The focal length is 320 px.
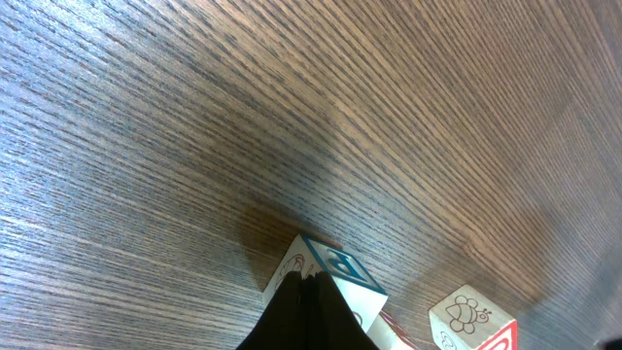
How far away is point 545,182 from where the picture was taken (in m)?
0.182

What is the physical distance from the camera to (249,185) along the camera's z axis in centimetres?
11.1

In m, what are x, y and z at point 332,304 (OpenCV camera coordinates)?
(0.005, 0.029, 0.071)

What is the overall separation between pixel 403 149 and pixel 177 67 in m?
0.090

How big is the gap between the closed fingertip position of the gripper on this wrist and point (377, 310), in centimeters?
3.0

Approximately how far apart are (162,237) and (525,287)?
0.229 meters

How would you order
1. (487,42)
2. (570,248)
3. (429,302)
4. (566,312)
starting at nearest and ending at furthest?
(487,42), (429,302), (570,248), (566,312)

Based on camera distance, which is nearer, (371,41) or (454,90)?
(371,41)

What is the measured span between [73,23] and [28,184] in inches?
1.76

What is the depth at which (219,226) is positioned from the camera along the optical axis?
0.111 m

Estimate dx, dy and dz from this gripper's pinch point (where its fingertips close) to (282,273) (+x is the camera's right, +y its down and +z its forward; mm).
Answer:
(-10, 4, 25)

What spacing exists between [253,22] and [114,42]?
1.51 inches

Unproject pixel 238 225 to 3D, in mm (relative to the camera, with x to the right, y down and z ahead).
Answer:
(-26, 18, 114)

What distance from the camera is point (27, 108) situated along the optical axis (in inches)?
3.16

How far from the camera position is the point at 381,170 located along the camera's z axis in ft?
0.431

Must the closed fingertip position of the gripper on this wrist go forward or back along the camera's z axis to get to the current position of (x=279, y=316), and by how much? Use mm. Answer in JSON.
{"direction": "back", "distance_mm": 30}

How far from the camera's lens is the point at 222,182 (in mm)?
106

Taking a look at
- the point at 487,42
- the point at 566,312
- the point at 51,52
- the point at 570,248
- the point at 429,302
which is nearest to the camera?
the point at 51,52

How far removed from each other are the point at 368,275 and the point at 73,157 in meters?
0.104

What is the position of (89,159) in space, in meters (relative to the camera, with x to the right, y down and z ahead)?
(-0.063, -0.005, 0.089)

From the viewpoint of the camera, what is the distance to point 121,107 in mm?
88

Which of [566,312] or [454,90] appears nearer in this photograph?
[454,90]

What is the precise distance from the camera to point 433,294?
0.567 feet

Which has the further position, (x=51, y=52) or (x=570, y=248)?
(x=570, y=248)

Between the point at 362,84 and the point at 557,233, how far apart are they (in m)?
0.185

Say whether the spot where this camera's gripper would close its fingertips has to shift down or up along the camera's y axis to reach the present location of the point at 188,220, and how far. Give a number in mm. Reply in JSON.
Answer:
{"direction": "up", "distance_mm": 19}

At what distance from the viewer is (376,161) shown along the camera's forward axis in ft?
0.423
